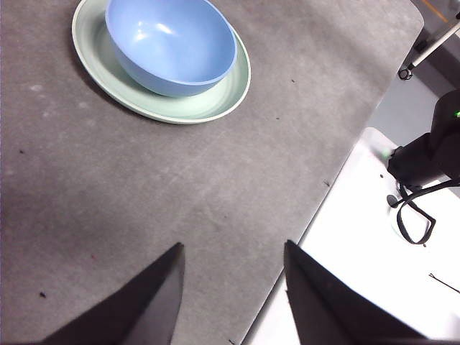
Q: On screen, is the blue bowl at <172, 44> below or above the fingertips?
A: In the frame, the blue bowl at <172, 44> is above the fingertips.
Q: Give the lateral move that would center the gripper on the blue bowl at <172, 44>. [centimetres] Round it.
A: Estimate: 8 centimetres to the left.
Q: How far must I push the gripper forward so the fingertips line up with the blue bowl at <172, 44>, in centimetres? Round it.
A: Close to 32 centimetres.
